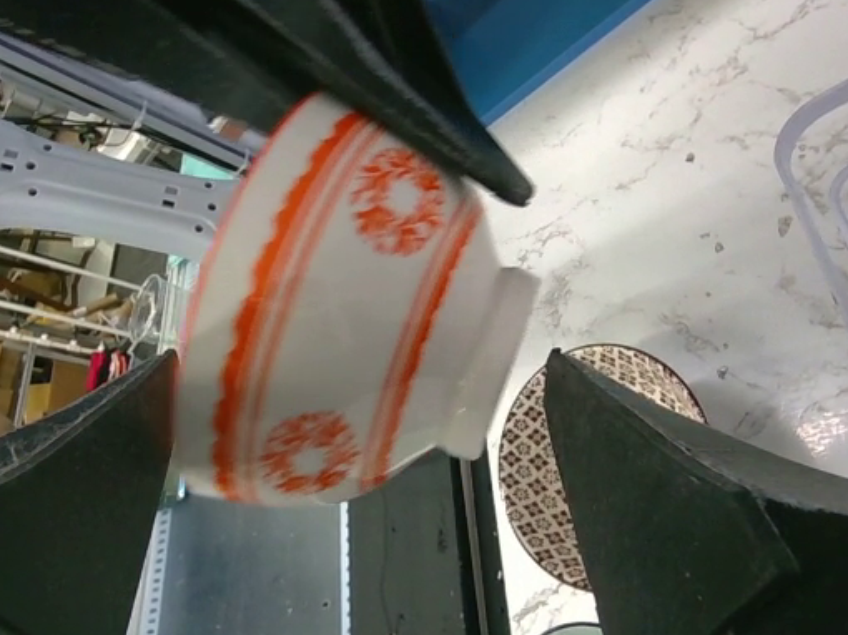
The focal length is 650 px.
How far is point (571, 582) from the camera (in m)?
0.30
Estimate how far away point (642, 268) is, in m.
0.39
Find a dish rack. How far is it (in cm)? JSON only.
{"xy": [840, 143], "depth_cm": 32.5}
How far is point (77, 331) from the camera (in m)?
3.89
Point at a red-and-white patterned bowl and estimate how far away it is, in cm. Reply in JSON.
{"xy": [359, 318], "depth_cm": 12.7}
